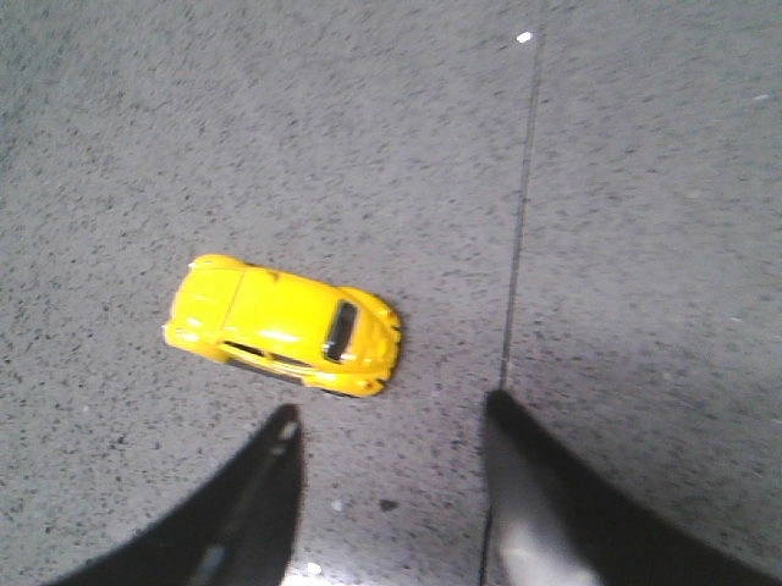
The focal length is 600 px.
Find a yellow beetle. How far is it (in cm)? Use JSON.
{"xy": [310, 332], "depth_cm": 24.6}
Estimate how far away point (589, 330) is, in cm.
27.0
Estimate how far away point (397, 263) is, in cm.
29.3
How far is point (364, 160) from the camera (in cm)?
31.6
